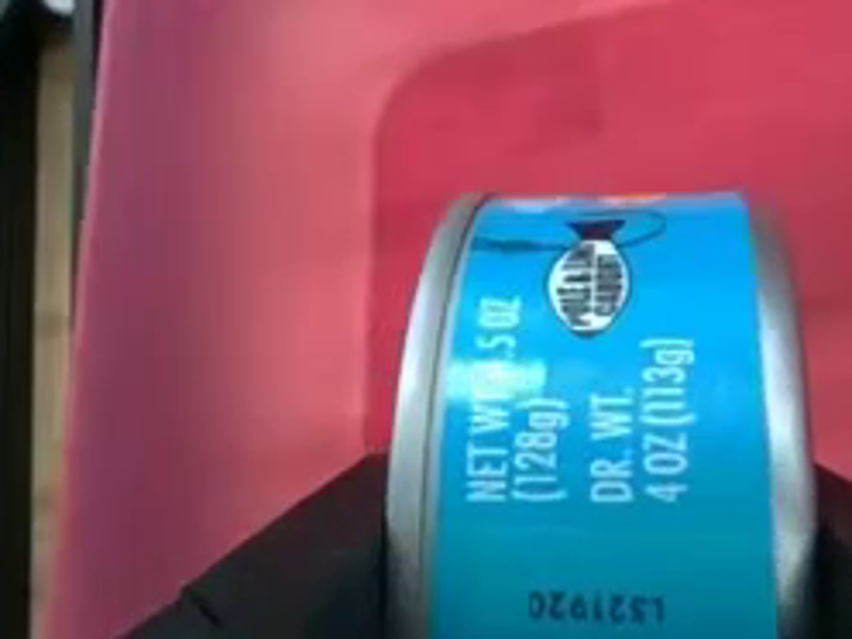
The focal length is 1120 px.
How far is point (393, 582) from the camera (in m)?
0.087
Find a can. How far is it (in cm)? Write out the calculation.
Pixel: (599, 602)
Opposite edges: (389, 551), (812, 551)
Apparent span = 812 − 389 = 423 px
Physical span ≈ 3.2 cm
Depth = focal length × physical span / apparent span = 1120 × 3.2 / 423 = 8.5 cm
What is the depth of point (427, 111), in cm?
23.2
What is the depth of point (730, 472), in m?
0.084
